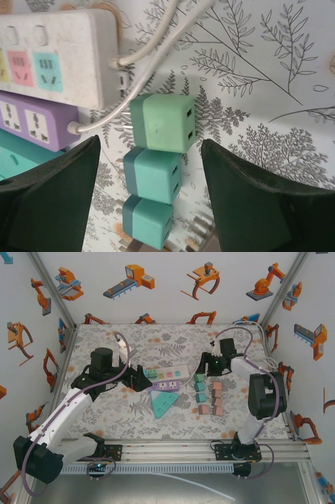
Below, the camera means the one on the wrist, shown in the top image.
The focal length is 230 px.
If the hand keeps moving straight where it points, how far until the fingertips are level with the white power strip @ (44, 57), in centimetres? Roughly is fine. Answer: 8 centimetres
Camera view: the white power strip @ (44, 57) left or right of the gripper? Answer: left
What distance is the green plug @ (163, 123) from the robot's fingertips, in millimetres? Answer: 21 millimetres
